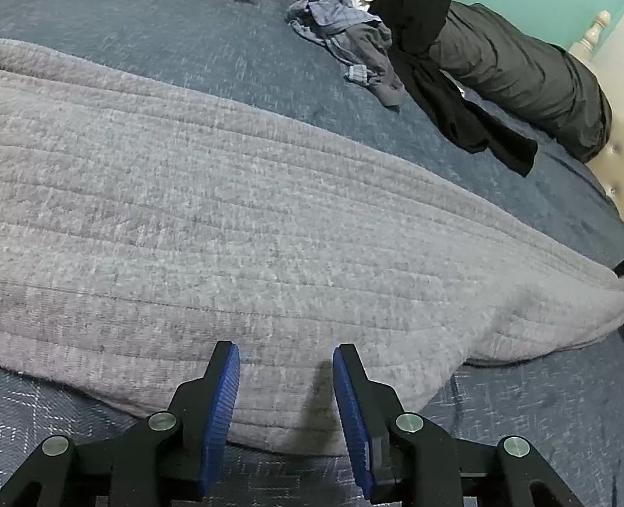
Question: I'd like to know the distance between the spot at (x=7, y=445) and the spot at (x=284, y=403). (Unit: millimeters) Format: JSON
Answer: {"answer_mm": 115}

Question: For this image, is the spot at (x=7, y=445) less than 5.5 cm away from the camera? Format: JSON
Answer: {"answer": false}

